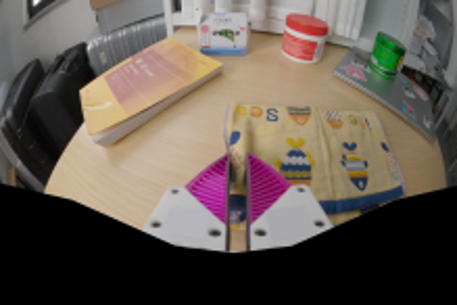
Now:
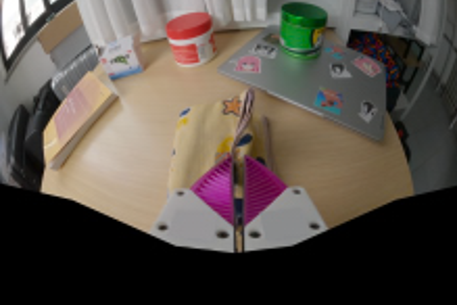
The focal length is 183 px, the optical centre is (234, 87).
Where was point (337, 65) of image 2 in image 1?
[406, 88]
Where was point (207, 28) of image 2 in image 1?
[325, 32]
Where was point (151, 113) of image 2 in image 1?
[277, 96]
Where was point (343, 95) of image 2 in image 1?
[414, 108]
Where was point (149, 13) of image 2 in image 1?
[262, 0]
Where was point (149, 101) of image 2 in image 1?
[269, 84]
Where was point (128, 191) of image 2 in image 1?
hidden
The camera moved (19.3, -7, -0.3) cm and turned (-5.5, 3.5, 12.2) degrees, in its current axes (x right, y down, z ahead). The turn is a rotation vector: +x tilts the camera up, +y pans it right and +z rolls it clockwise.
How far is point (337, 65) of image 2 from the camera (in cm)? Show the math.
Same point in image 1: (406, 88)
Lens distortion: too large to triangulate
Estimated depth ≈ 30.8 cm
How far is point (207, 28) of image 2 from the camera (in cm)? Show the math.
Same point in image 1: (325, 32)
Lens distortion: too large to triangulate
Estimated depth ≈ 33.6 cm
